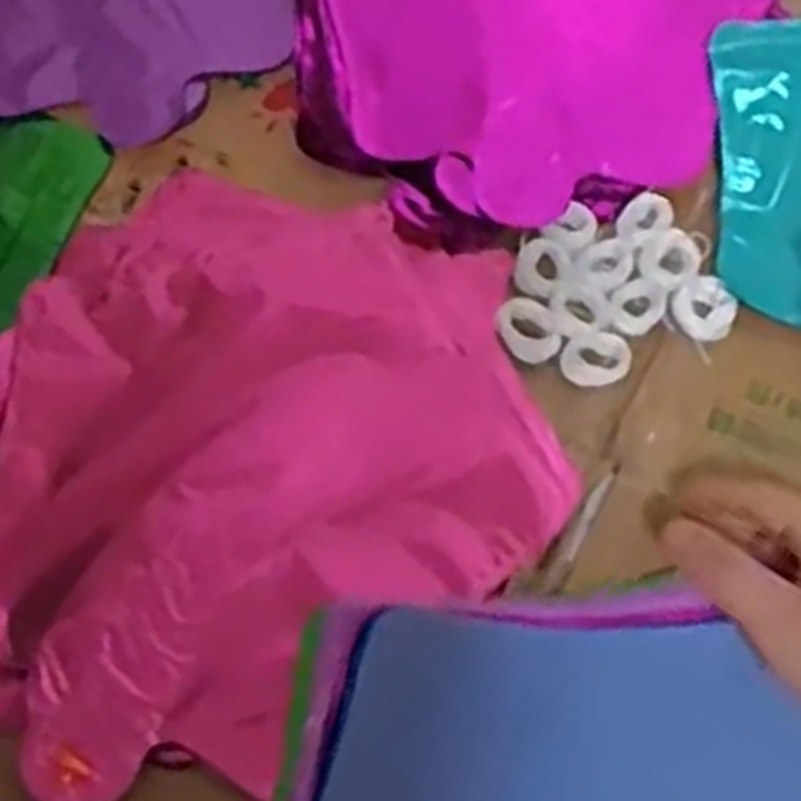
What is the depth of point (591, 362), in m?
0.54
